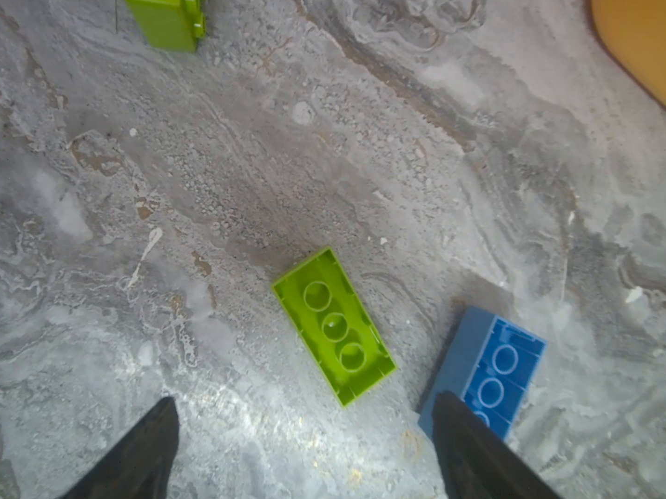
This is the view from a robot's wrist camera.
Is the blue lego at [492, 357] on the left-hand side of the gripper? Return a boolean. false
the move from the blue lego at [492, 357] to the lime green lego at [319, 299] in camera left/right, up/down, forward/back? left 3.2 inches, up 1.0 inches, back 0.1 inches
